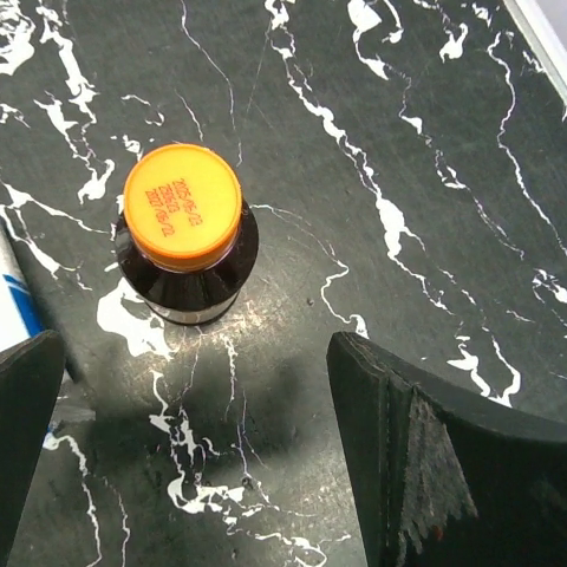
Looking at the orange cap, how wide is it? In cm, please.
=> 2.7 cm
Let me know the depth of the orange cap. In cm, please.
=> 10.9 cm
